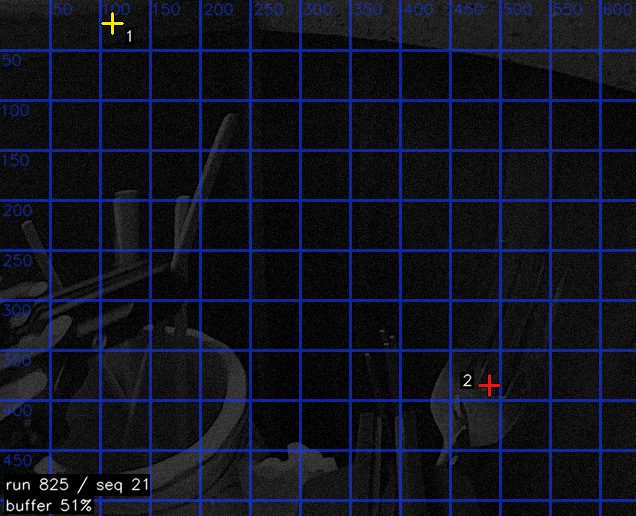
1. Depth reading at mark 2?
32.4 centimeters
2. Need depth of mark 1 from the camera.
32.5 centimeters
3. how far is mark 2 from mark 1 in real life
35.6 centimeters
